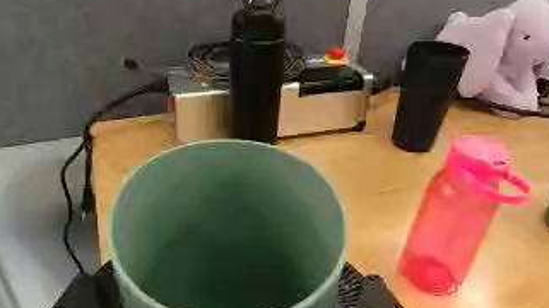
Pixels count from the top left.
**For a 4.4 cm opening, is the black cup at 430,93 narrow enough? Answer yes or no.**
No.

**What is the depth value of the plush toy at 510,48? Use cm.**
75.3 cm.

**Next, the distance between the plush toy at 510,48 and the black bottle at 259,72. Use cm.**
53.9 cm.

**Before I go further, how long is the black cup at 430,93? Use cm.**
18.2 cm.

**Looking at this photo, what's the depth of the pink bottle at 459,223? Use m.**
0.394 m.

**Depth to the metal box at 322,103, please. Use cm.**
70.4 cm.

